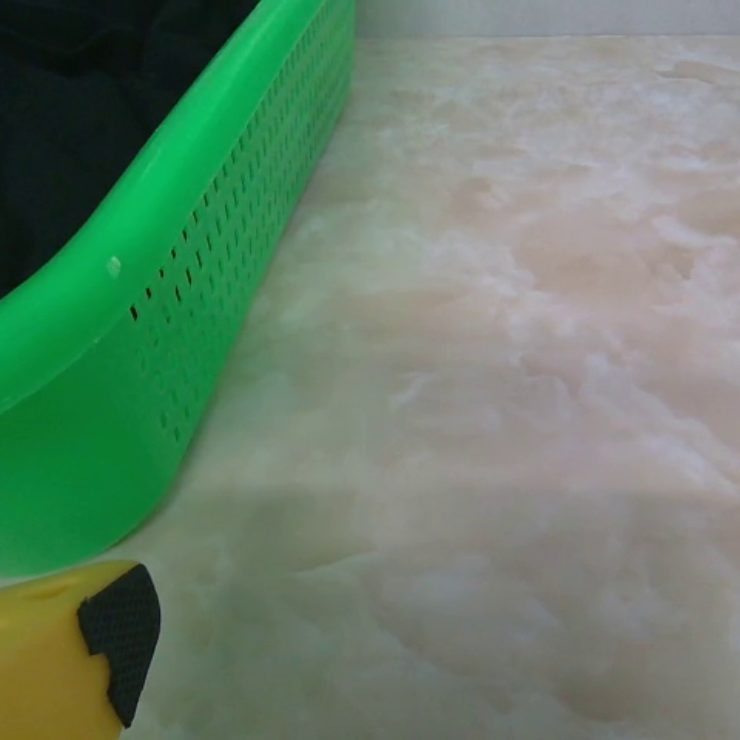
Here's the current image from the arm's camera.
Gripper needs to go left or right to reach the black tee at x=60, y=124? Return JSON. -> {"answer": "left"}
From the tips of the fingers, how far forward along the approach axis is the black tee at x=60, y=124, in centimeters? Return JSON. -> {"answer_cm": 15.2}
